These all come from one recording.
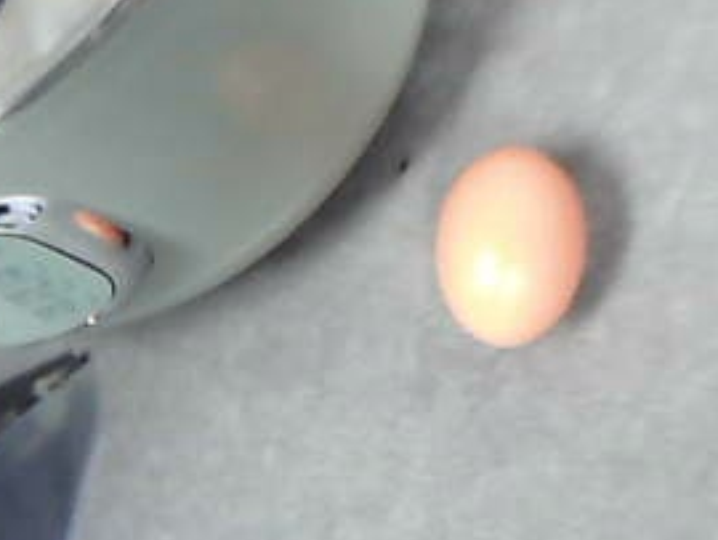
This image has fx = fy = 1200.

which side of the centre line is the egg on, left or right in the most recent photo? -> right
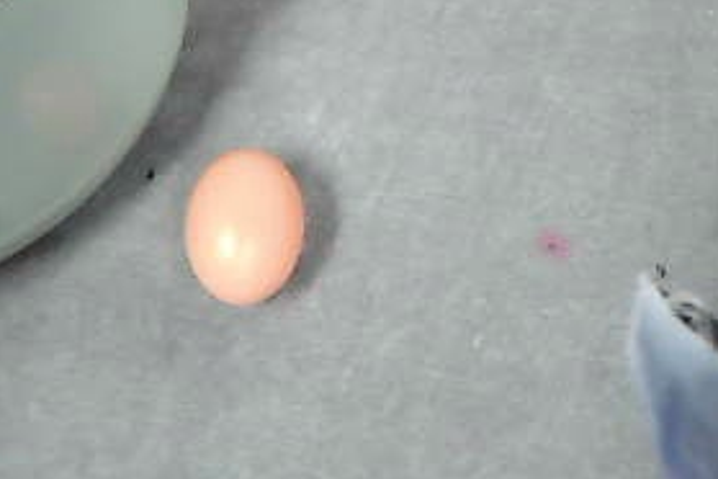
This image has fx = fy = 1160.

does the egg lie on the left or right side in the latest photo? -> left
